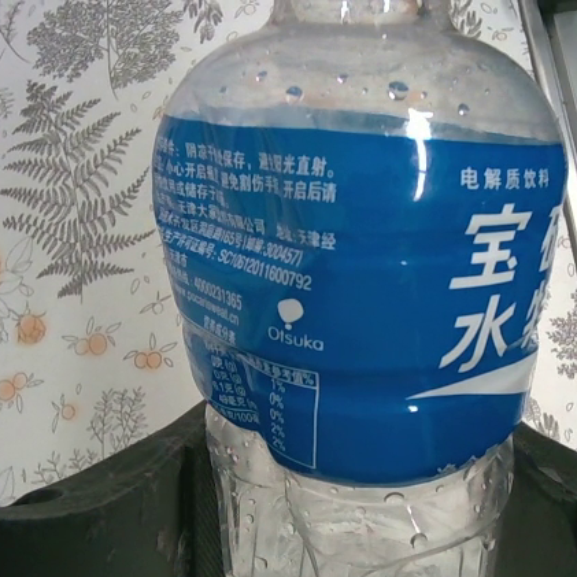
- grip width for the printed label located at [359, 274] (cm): 5.2
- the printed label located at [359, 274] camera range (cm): 6.0
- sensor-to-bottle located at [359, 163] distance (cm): 5.7
